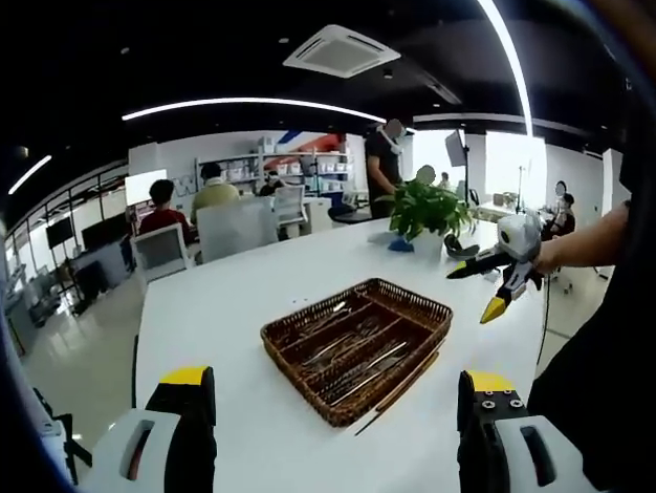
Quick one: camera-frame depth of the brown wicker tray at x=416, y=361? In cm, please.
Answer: 32.8
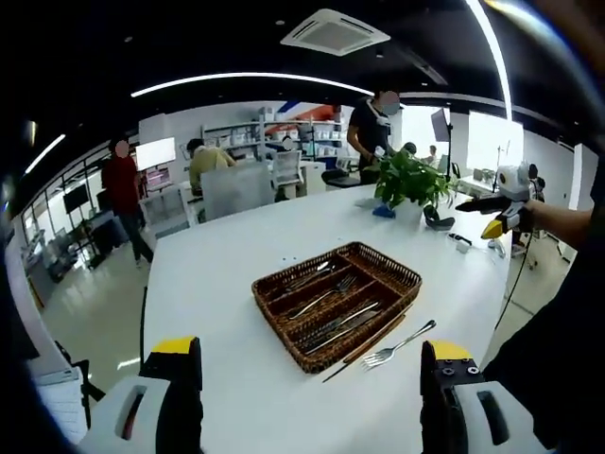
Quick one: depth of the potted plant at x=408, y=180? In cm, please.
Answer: 71.2
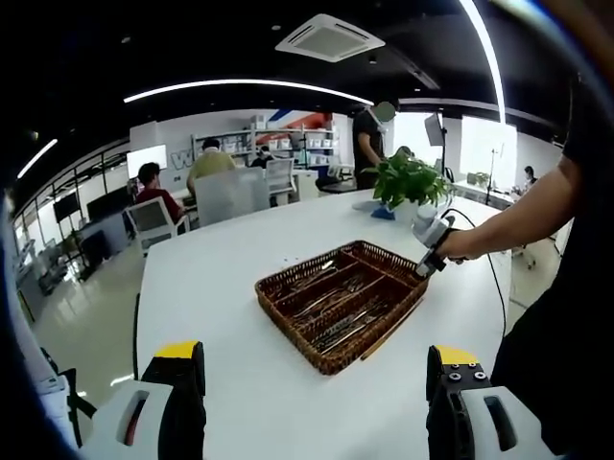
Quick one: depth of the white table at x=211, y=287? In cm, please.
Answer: 48.3
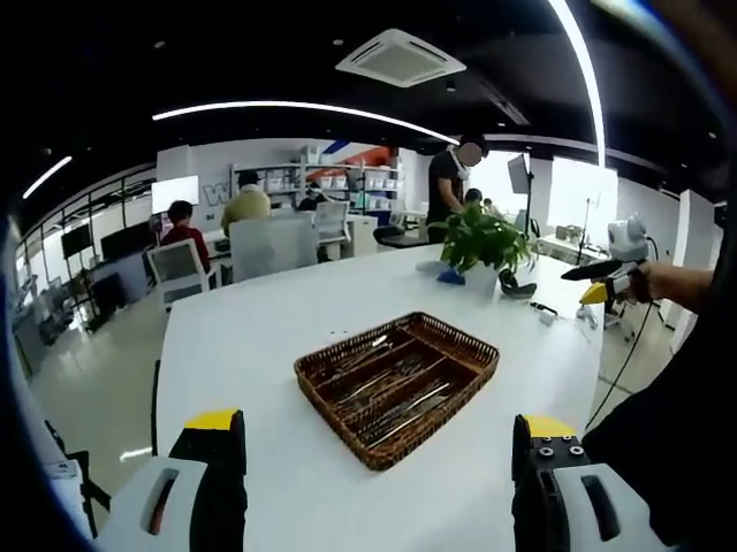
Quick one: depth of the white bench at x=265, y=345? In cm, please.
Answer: 54.0
